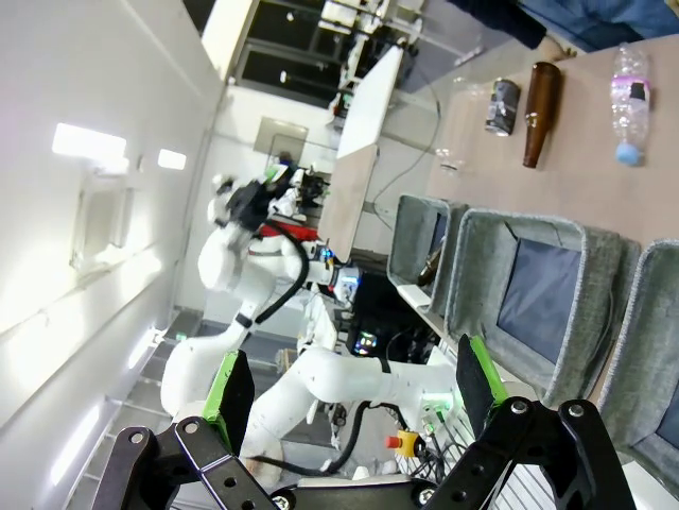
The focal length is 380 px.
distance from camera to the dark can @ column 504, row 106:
0.68 meters
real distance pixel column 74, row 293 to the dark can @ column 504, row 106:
2.89 meters
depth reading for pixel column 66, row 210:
2.14 meters
